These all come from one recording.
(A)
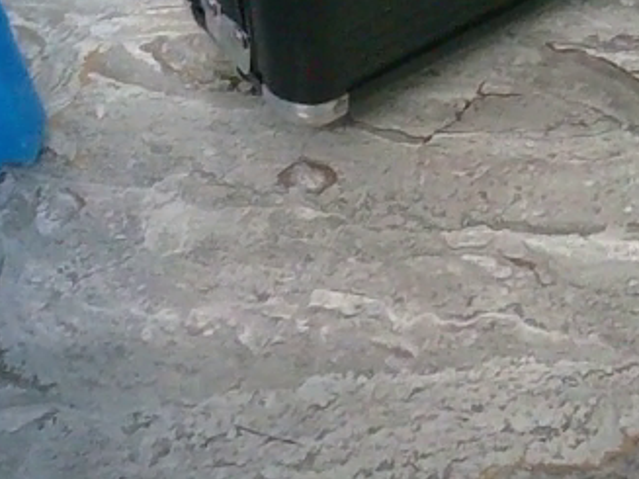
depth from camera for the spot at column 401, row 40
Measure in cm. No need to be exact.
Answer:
18 centimeters.
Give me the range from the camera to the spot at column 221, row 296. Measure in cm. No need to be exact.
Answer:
17 centimeters.
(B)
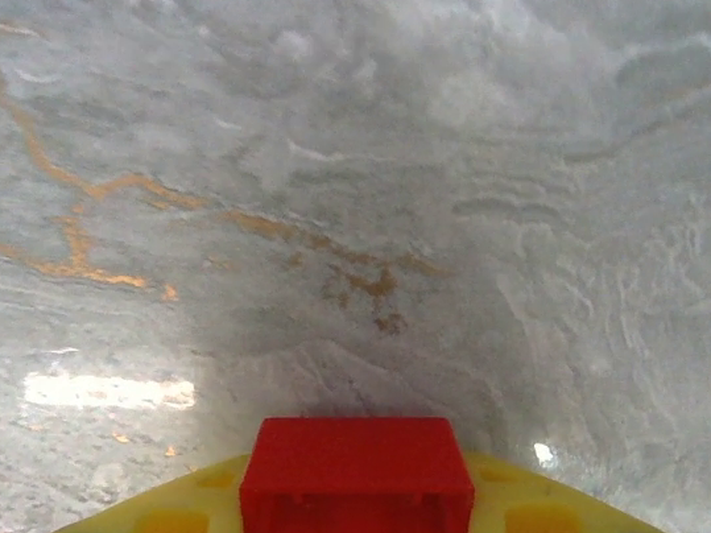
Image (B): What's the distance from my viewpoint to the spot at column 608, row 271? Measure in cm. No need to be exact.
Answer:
9 centimeters.
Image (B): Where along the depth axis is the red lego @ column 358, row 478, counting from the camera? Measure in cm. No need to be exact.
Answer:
7 centimeters.
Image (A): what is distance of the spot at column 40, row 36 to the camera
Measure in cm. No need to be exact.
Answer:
23 centimeters.
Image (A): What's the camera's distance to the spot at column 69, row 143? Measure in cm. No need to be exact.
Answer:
20 centimeters.
